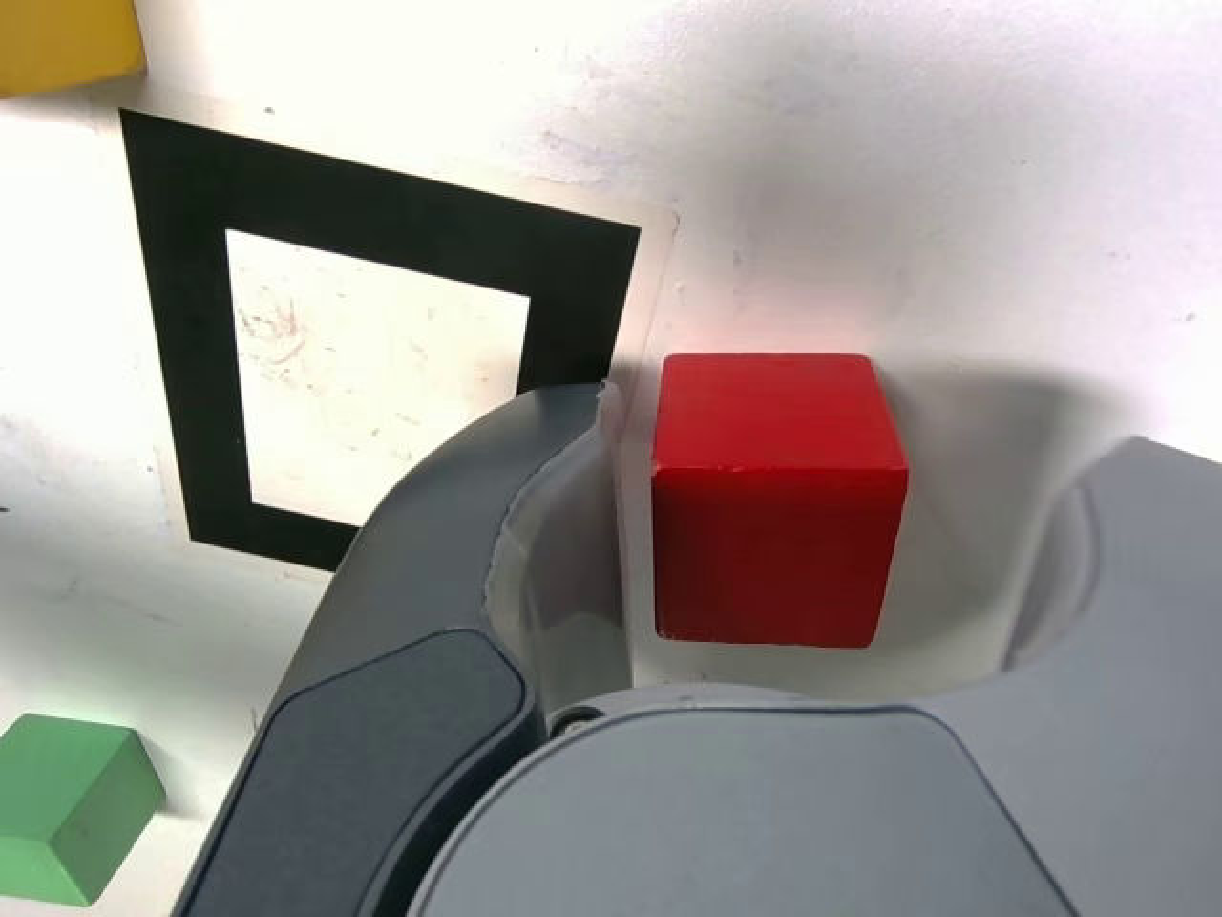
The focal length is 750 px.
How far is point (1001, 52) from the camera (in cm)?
11.4
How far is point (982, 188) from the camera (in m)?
0.125
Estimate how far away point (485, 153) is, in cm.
13.1
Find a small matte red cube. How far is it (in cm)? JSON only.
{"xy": [778, 453], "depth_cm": 11.3}
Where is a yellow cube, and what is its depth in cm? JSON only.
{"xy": [58, 42], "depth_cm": 11.0}
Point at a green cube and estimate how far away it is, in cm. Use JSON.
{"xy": [83, 791], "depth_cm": 22.9}
